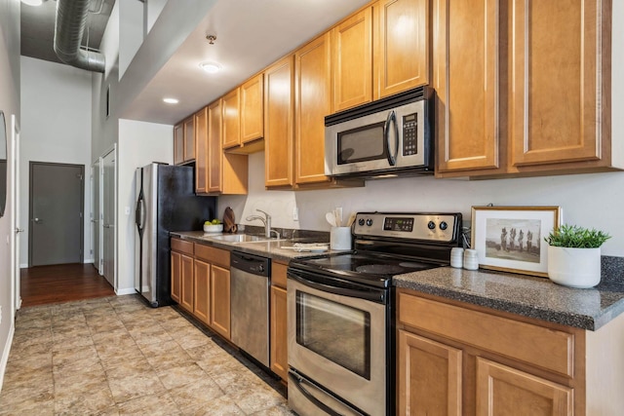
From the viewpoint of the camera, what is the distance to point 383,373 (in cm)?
156

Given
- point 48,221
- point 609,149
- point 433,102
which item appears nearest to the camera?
point 609,149

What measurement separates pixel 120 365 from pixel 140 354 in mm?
209

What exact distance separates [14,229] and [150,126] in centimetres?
198

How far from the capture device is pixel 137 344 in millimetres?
3107

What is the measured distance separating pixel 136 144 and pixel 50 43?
119 inches

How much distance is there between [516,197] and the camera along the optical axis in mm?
1749

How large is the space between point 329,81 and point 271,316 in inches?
62.1

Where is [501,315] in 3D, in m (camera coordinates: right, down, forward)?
(0.63, 0.36, 1.22)

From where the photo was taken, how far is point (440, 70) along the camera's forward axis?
5.64 ft

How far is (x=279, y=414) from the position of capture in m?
2.09

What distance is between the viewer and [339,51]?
7.47 ft

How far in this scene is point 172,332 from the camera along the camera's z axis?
3.39 meters

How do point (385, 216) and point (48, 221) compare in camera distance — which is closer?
point (385, 216)

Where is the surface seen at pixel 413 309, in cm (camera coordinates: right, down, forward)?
(42, 41, 149)

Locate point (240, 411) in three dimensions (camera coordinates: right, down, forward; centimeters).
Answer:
(-41, 118, 211)

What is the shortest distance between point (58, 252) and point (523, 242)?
26.5 feet

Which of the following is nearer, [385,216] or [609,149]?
[609,149]

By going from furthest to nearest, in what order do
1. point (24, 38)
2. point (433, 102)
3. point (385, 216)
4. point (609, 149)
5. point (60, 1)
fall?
point (24, 38) → point (60, 1) → point (385, 216) → point (433, 102) → point (609, 149)

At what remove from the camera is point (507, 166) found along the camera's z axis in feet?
5.00

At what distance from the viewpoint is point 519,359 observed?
1.17m

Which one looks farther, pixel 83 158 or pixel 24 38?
pixel 83 158

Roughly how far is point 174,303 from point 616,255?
13.5ft
